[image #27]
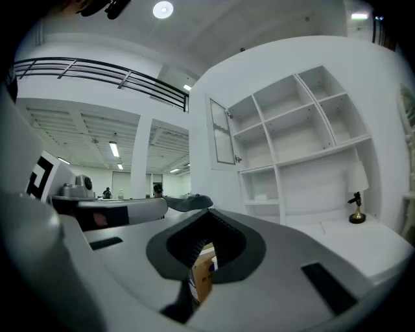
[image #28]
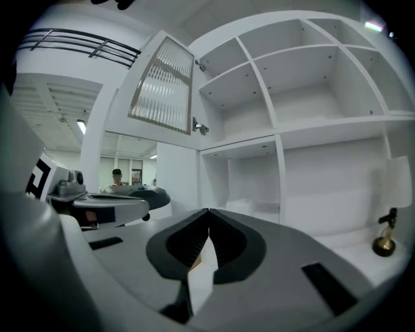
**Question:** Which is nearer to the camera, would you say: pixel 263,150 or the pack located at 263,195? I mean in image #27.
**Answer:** the pack located at 263,195

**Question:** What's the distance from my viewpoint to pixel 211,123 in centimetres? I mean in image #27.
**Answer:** 65.8cm

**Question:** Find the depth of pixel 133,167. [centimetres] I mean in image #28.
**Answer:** 446.3cm

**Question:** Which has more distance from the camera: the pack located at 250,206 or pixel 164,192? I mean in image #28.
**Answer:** pixel 164,192

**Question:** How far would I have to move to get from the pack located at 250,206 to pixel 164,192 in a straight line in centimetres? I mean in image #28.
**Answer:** 61.0cm

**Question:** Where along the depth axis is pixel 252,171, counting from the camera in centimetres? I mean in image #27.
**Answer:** 68.4cm

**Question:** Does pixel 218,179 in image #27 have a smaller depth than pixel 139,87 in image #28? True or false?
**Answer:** false

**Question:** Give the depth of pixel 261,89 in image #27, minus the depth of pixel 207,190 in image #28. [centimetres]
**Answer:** 27.4cm

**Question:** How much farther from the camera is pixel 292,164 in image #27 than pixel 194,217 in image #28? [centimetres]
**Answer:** 57.6cm

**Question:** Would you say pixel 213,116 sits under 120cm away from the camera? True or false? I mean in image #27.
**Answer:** true

